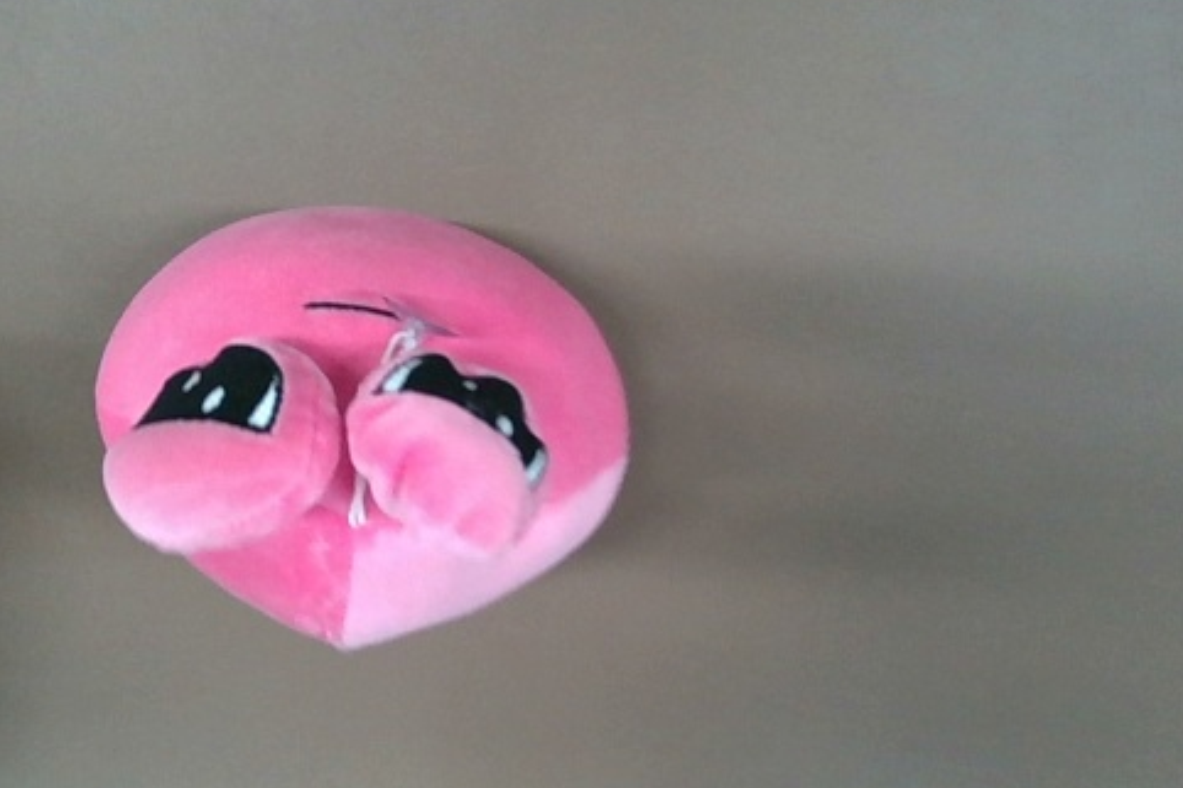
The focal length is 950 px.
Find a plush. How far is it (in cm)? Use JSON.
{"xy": [364, 413], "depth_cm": 23.6}
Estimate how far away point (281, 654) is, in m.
0.464
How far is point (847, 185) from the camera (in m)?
0.377
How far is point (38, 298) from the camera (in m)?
0.400
